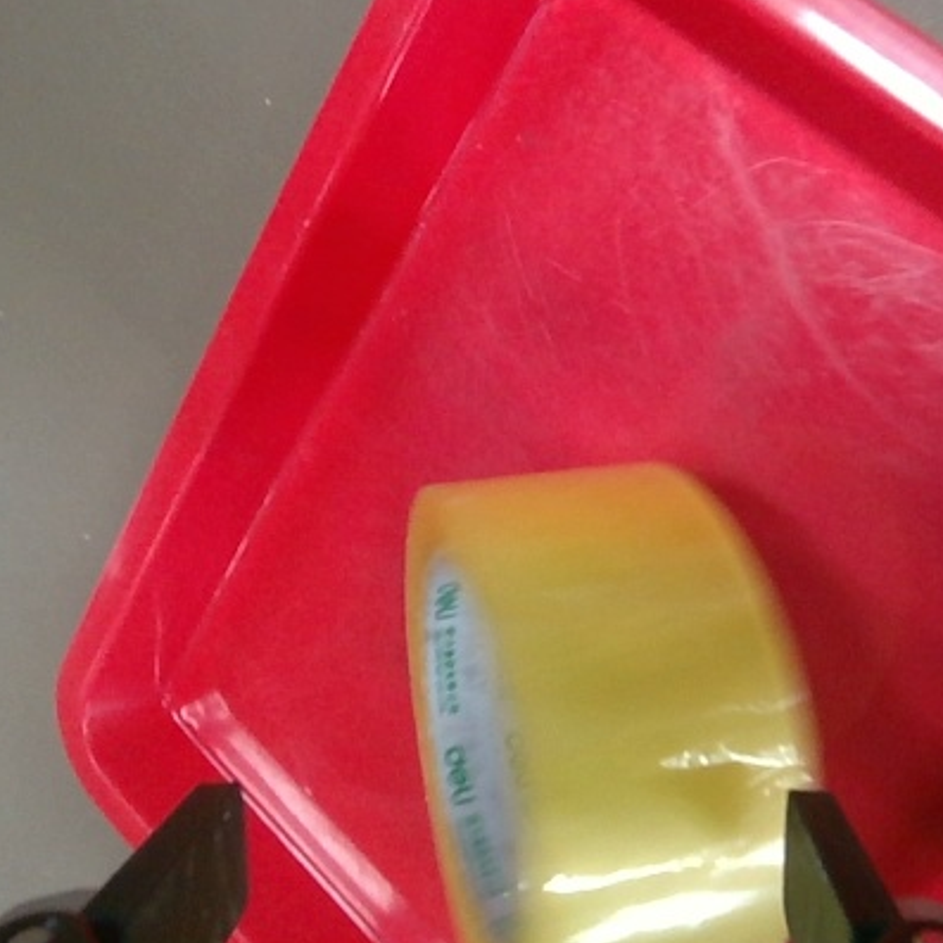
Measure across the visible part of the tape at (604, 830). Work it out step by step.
Actual size: about 7.9 cm
Edges: (426, 776), (806, 704)
Apparent size = sqrt((806 - 426)^2 + (776 - 704)^2) = 387 px
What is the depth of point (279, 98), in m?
0.27
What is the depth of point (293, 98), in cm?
27.1
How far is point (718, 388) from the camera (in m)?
0.23
